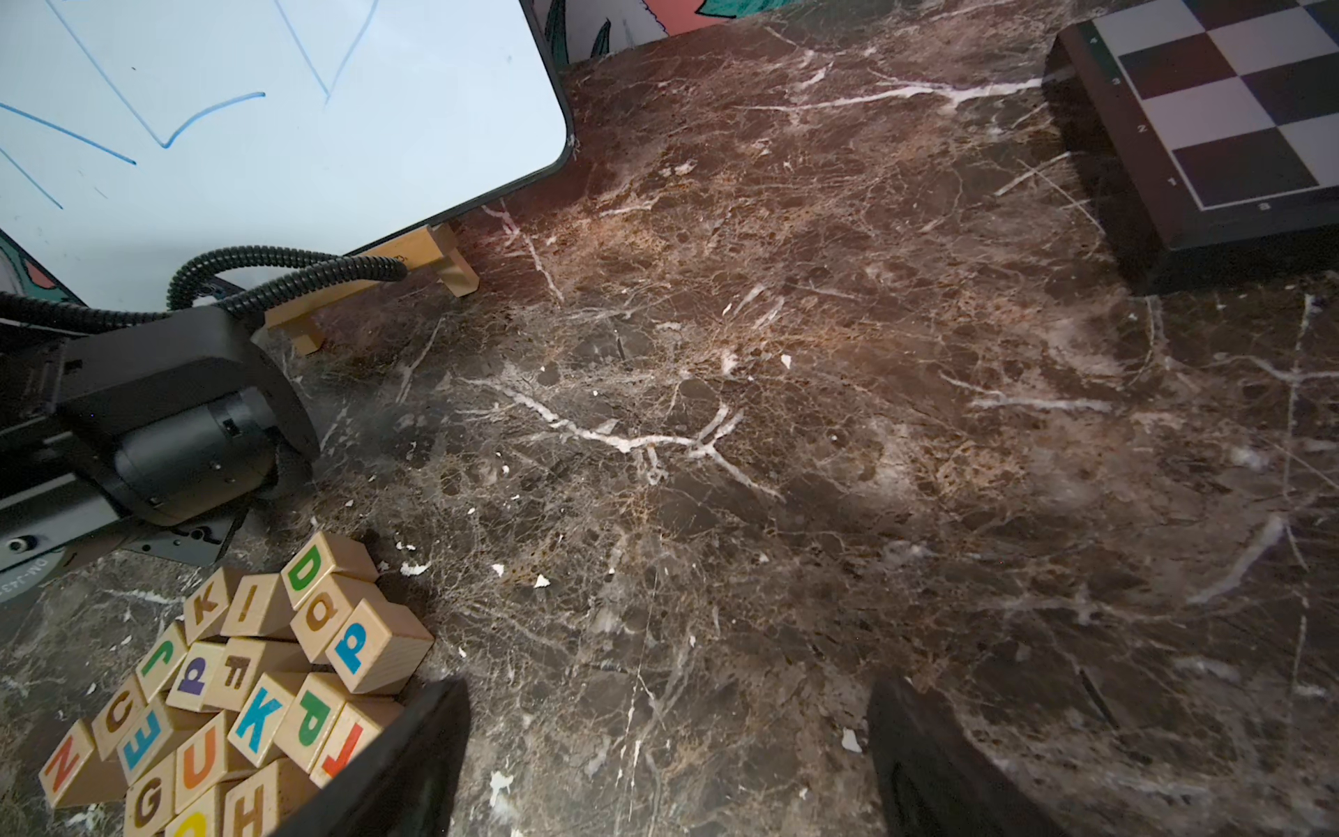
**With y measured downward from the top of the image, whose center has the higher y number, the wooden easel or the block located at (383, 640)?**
The block

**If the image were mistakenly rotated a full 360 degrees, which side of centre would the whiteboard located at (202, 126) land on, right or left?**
Left

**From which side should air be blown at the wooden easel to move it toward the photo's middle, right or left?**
Left

